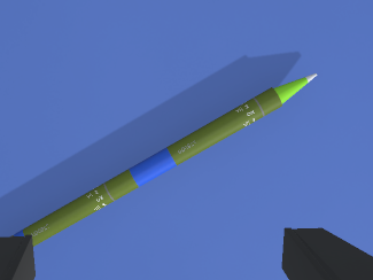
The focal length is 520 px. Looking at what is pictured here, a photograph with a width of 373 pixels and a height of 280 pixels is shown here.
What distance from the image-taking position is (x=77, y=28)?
0.163 m

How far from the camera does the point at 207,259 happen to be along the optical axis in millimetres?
184

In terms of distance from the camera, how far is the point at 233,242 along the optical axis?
0.602 ft

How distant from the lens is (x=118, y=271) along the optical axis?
180 mm

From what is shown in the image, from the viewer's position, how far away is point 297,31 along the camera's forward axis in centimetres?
17.2

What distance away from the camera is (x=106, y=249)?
0.584 feet

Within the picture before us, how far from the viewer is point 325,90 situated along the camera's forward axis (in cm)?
17.7

